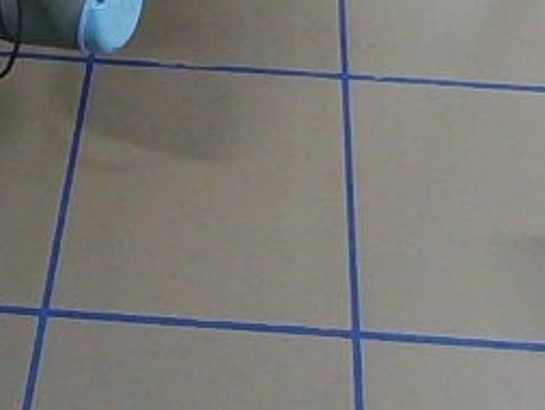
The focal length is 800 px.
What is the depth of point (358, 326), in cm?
100.8
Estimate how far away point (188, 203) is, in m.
1.108
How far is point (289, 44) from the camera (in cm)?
126.8
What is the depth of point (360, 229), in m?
1.085
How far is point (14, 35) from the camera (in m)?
0.926
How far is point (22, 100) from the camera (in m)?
1.206
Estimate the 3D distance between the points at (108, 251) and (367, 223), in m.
0.354
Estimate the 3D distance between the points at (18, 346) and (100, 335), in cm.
10.2
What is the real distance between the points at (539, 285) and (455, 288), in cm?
11.1
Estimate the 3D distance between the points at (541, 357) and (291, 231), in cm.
34.2
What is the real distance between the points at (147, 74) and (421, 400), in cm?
59.4
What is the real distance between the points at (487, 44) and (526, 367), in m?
0.512
